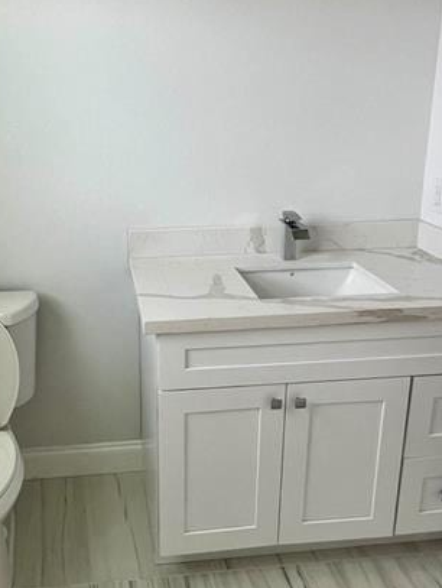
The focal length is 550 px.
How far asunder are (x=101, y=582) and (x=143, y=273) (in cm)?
95

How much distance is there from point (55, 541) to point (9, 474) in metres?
0.48

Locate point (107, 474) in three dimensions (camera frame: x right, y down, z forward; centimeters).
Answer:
(-46, 70, 225)

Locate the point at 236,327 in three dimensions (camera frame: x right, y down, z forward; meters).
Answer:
(0.03, 0.08, 1.54)

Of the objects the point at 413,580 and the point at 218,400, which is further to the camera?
the point at 413,580

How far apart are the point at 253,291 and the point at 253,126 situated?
58 centimetres

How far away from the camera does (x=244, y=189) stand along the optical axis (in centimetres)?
199

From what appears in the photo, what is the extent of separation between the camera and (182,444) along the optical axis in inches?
64.7

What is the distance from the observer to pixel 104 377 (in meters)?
2.12

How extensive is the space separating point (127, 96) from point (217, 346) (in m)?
0.88

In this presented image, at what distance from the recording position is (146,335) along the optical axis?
1657 millimetres

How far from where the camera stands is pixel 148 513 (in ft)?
6.74

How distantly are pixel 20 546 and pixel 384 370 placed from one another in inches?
51.5

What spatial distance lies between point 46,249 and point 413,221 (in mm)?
1360

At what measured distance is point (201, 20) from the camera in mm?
1745

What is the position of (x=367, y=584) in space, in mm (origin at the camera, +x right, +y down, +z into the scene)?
(428, 865, 1883)

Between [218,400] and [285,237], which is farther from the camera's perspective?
[285,237]

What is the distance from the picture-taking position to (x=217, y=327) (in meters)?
1.52

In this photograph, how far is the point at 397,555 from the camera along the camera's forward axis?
200 centimetres

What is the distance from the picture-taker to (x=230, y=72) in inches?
71.9
